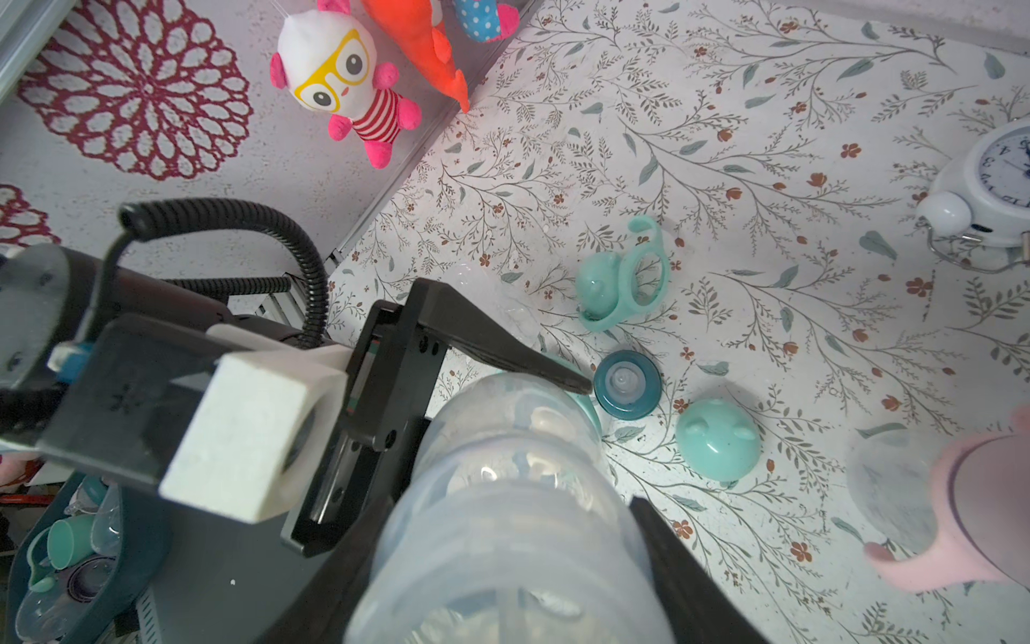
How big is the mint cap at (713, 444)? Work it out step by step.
Physical span ≈ 6.6 cm
Endpoints: (690, 468), (745, 412)
Span in pixels = sqrt((745 - 690)^2 + (468 - 412)^2) = 78 px
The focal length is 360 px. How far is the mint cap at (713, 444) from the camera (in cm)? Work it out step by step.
Distance = focal length * physical span / span in pixels = 360 * 6.6 / 78 = 30.5 cm
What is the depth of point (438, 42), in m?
0.522
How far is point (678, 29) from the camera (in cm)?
49.1
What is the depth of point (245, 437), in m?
0.074
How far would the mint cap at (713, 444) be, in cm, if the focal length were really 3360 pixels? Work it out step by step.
Distance = focal length * physical span / span in pixels = 3360 * 6.6 / 78 = 284.3 cm
